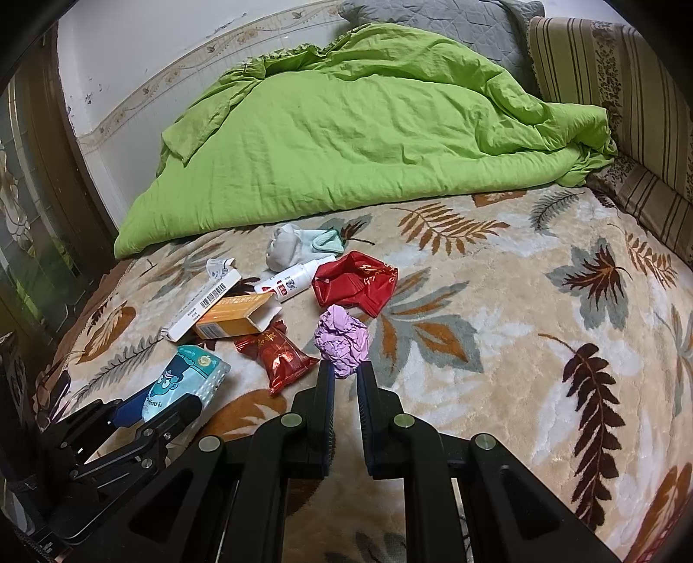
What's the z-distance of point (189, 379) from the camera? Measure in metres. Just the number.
0.155
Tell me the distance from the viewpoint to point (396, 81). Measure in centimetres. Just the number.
44.9
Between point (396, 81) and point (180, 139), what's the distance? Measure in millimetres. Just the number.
532
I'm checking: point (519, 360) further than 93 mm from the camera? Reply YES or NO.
YES
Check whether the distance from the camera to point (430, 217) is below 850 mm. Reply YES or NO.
YES
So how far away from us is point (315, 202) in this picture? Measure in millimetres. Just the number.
430
